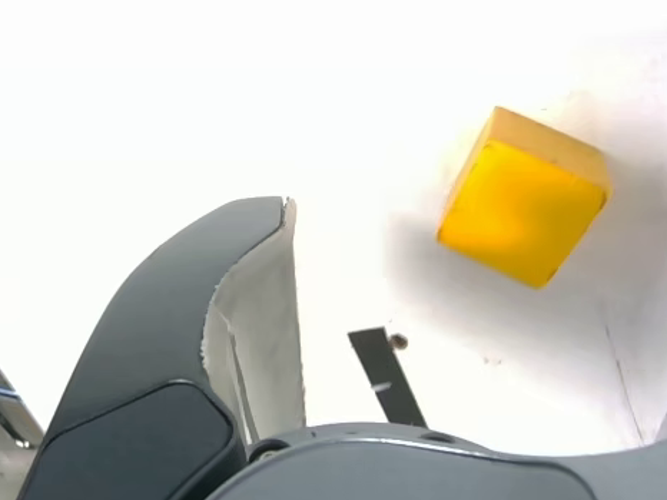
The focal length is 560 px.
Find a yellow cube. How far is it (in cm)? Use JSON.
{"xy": [531, 189], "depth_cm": 17.3}
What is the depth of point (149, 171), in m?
0.274
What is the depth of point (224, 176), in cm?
26.0
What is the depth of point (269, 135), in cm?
24.1
